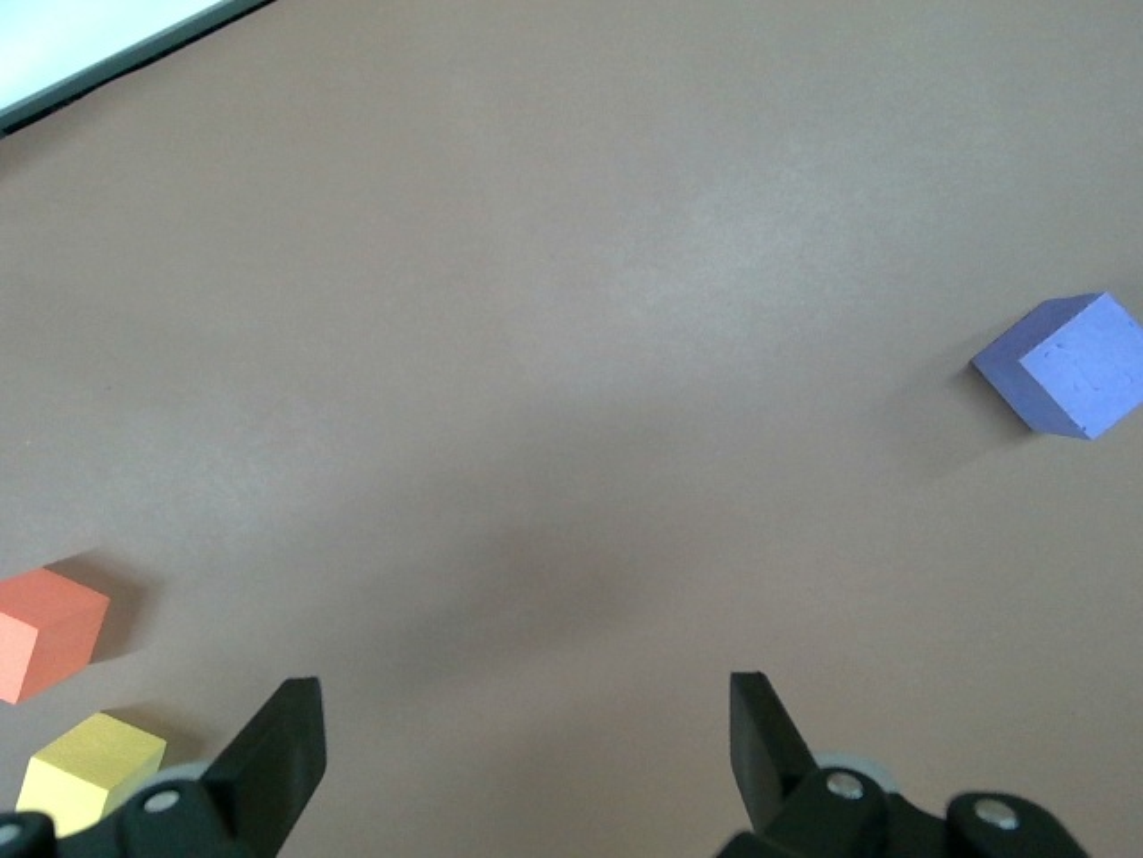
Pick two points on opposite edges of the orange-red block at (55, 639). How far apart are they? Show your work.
True size ~ 7.9 cm
Edge pixels: (55, 572), (55, 683)
Apparent size = 683 - 572 = 111 px
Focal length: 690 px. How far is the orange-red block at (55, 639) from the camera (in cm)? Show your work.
Depth = focal length * true size / apparent size = 690 * 7.9 / 111 = 49.1 cm
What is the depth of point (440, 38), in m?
0.448
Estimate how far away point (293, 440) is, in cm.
49.1
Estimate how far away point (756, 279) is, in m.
0.449
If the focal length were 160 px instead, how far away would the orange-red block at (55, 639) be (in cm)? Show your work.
Depth = focal length * true size / apparent size = 160 * 7.9 / 111 = 11.4 cm
